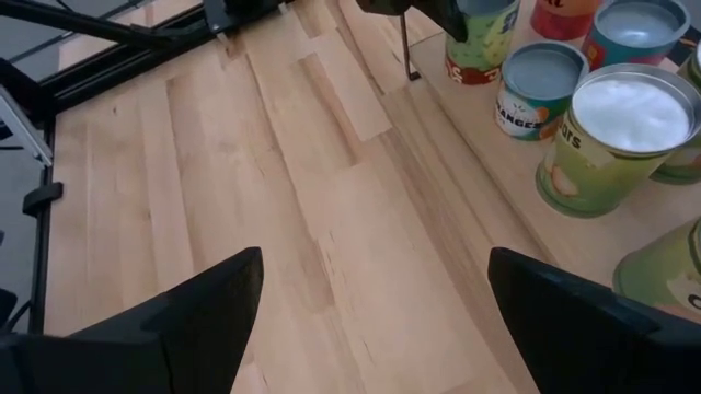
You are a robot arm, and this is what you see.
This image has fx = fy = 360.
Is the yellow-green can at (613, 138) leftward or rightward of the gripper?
right
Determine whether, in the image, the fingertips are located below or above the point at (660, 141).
below
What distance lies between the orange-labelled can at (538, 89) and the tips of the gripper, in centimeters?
around 26 cm
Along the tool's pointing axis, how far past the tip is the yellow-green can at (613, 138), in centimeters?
around 12 cm
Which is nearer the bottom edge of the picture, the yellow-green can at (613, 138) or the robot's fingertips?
the robot's fingertips
